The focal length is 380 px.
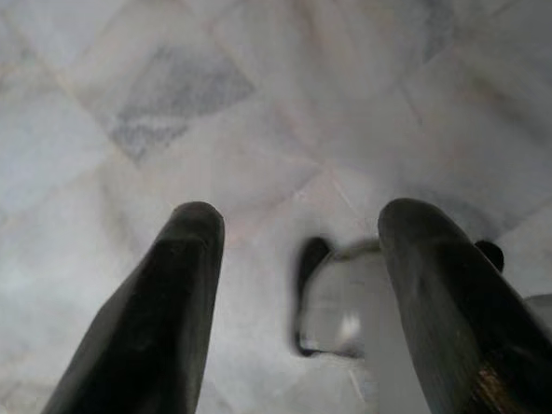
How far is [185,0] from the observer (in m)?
0.635

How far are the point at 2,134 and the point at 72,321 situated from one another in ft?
1.114

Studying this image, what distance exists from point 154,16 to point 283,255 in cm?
45.8

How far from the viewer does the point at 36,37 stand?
63.9cm

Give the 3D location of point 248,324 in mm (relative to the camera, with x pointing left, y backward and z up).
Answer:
(47, -649, -198)

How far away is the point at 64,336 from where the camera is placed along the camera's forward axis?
65.7 cm

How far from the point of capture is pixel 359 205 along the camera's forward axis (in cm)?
64.2

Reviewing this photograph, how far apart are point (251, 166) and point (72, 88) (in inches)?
13.02

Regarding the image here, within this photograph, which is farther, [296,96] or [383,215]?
[296,96]

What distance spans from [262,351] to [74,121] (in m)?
0.504

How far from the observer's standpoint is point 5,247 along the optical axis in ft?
2.146

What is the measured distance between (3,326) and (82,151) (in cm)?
33.1

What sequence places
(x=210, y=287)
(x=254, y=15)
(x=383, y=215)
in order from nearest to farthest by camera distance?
(x=210, y=287), (x=383, y=215), (x=254, y=15)

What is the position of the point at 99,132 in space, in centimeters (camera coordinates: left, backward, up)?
(29.9, -64.4, 12.6)

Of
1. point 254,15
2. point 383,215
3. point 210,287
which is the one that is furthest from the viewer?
point 254,15

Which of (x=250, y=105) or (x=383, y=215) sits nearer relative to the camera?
(x=383, y=215)

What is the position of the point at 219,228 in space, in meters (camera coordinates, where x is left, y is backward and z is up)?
(0.015, -0.100, -0.006)

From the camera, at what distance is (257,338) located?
25.58 inches

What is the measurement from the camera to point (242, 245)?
64.6 cm

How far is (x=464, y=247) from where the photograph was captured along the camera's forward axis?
77mm

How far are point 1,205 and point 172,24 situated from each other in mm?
424

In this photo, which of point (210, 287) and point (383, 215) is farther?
point (383, 215)

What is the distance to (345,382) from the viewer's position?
653mm
